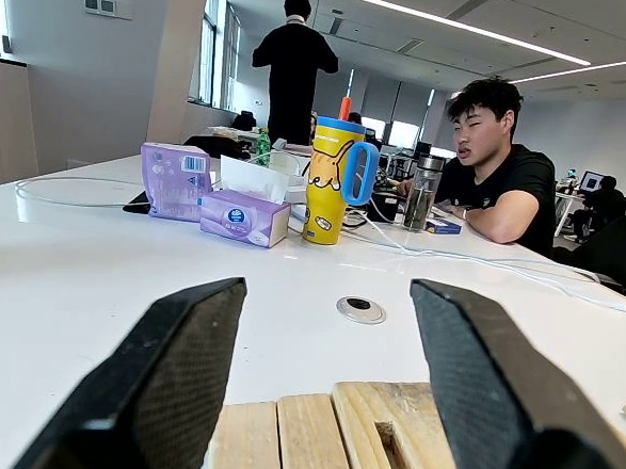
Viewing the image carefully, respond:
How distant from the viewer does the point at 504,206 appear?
0.857 meters

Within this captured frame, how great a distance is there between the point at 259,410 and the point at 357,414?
5.9 cm

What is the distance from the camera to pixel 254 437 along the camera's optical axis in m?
0.166

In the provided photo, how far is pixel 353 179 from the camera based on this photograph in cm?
53.7

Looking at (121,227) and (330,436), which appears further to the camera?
(121,227)

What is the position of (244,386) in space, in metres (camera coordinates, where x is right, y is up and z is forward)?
(-0.049, -0.108, 0.222)

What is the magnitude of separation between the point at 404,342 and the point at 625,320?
0.433 meters

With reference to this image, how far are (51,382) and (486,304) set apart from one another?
0.829 ft

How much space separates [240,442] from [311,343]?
0.424ft

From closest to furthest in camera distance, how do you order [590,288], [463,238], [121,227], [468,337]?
[468,337] < [121,227] < [590,288] < [463,238]

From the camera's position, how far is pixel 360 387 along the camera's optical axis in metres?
0.209

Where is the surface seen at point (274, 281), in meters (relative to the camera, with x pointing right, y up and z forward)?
(-0.047, -0.059, 0.394)

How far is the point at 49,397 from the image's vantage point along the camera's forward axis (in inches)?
7.44

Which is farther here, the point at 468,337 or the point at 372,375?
the point at 372,375

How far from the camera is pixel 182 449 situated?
0.200ft

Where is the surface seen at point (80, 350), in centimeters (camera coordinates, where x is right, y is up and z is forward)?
(-16.6, -8.3, 23.0)

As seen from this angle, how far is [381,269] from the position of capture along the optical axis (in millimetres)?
506

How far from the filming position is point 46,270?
0.327 metres

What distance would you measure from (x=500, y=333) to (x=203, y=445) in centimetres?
6.8

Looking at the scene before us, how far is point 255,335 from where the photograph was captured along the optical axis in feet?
0.929

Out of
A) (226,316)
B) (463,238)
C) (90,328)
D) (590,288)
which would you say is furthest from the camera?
(463,238)

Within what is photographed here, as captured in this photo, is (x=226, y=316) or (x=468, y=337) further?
(x=226, y=316)

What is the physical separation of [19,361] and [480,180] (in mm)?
1201
